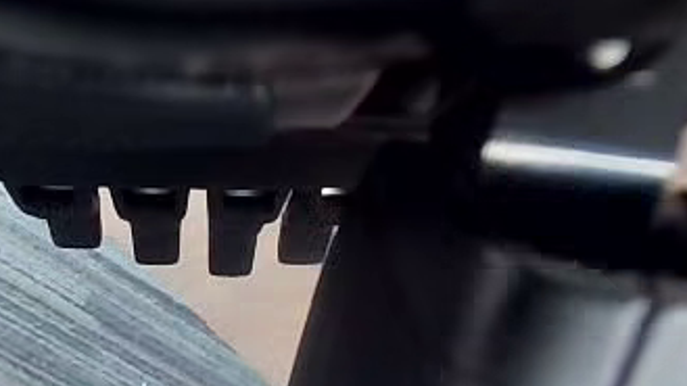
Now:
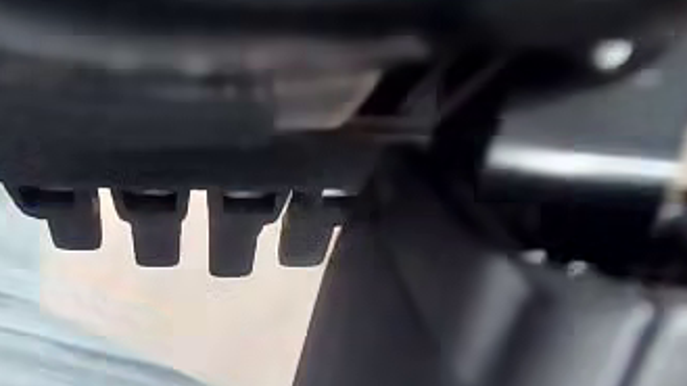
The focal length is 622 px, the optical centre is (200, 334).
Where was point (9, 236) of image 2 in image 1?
hidden
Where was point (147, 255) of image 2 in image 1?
on the gripper
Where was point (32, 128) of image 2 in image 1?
on the gripper
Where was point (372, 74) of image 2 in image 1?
on the gripper
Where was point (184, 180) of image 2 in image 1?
on the gripper
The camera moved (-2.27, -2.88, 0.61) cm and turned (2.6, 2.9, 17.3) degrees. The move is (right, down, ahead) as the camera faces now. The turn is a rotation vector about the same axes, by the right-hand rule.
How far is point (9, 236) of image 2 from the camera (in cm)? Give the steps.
Same point in image 1: hidden, so can't triangulate
Depth: about 68.0 cm
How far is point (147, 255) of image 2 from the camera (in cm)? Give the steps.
Same point in image 1: it moves with the camera, so can't triangulate
Depth: about 14.9 cm
